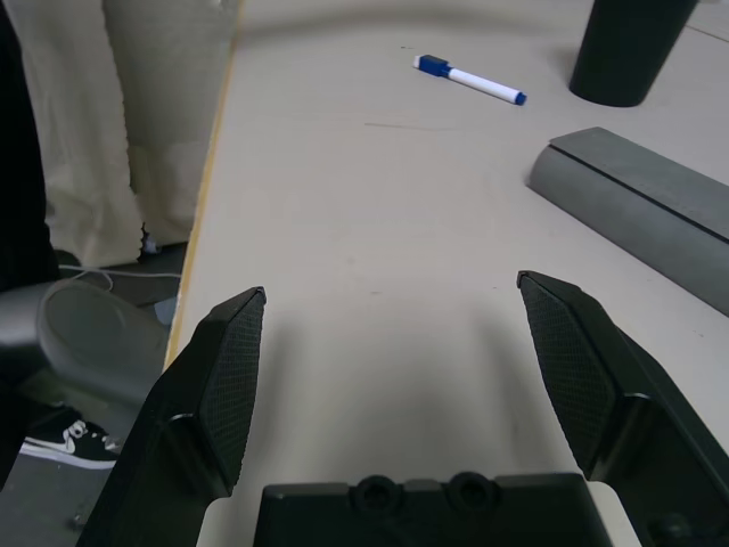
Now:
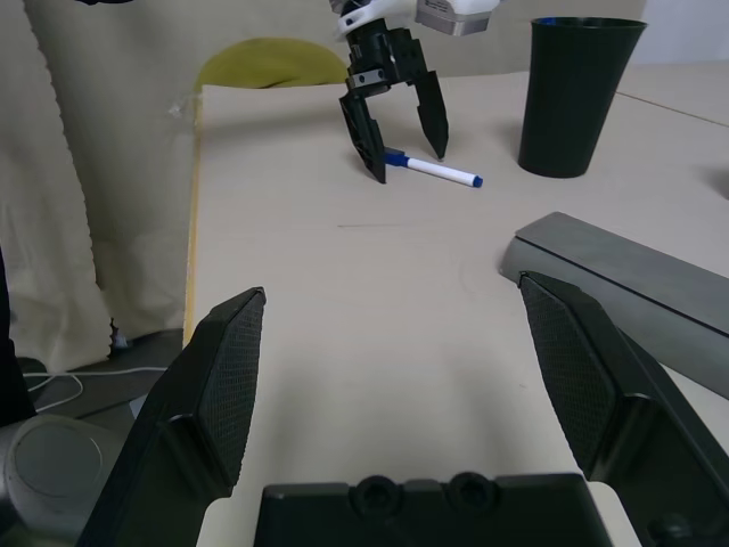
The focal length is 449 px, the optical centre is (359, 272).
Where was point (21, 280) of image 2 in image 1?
[59, 175]
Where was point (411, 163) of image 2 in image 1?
[453, 74]
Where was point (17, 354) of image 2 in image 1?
[53, 245]
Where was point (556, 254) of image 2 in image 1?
[589, 165]
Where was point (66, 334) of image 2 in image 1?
[100, 233]
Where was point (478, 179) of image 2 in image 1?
[522, 96]
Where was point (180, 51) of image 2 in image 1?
out of view
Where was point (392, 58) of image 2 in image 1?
out of view
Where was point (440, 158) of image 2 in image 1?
[485, 74]
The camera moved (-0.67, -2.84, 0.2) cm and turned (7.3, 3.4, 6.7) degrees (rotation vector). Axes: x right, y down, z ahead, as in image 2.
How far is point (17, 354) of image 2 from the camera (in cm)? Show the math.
Match in image 1: (53, 245)
Lens distortion: small
Without the rotation = (53, 245) rotated by (-7.3, -3.4, -6.7) degrees = (13, 342)
Shift in y = 342 - 354 = -12 px
Pixels from centre = 342 - 272 = 70 px
Depth = (focal length · move down - pixels from centre · move ahead) / shift = (449 · (-2.84) - 70 · 0.2) / (-12) = (-1275.16 - 14) / (-12) = -1289.16 / (-12) = 107.4 cm
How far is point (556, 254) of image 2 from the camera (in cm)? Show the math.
Match in image 1: (589, 165)
Lens distortion: small
Without the rotation = (589, 165) rotated by (-7.3, -3.4, -6.7) degrees = (541, 203)
Shift in y = 203 - 254 = -51 px
Pixels from centre = 203 - 272 = -69 px
Depth = (focal length · move down - pixels from centre · move ahead) / shift = (449 · (-2.84) - (-69) · 0.2) / (-51) = (-1275.16 - (-13.8)) / (-51) = -1261.36 / (-51) = 24.7 cm
